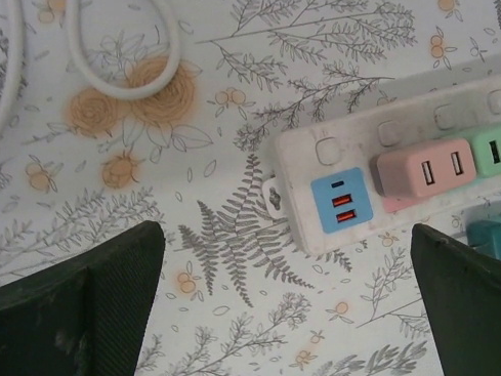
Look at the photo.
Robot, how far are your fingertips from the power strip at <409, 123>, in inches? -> 5.6 inches
